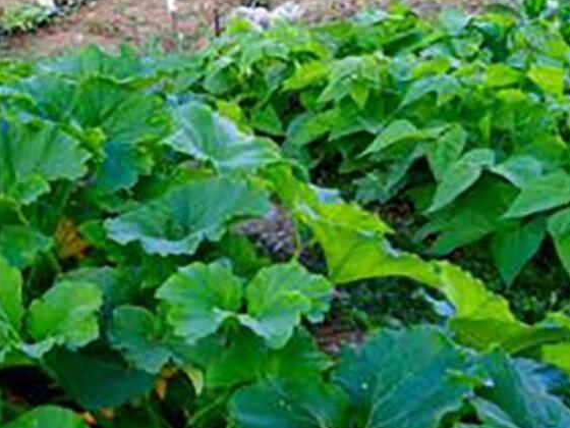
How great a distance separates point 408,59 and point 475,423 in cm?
181

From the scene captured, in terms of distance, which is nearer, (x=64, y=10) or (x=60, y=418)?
(x=60, y=418)

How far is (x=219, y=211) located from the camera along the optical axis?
244 cm

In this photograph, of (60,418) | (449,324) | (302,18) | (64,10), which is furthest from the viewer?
(64,10)

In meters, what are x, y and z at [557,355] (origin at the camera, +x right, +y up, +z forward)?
(0.43, -0.22, 2.27)

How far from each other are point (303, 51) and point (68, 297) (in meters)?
1.89

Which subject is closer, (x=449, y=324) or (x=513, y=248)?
(x=449, y=324)

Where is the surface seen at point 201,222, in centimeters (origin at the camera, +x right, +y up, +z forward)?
(-14, -1, 245)

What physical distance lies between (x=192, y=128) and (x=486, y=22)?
1.70 m

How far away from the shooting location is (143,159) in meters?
2.69

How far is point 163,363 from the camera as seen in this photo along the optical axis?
2203 millimetres

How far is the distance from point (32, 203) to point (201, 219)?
0.31m

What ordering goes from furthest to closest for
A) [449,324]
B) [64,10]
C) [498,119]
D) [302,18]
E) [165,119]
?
[64,10] → [302,18] → [498,119] → [165,119] → [449,324]

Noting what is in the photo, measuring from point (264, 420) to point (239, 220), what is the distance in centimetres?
66

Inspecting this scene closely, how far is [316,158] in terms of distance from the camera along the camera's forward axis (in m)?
3.65

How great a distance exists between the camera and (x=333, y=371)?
6.90 ft

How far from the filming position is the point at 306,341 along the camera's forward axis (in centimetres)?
220

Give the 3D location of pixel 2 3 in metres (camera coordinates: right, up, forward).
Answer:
(-1.71, 1.27, 8.55)

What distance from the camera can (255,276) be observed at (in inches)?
89.6

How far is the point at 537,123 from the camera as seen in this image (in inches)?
132

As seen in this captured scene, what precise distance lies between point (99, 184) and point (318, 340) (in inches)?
21.5

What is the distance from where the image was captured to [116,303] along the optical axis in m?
2.37

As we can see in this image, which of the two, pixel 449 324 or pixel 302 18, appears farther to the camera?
pixel 302 18
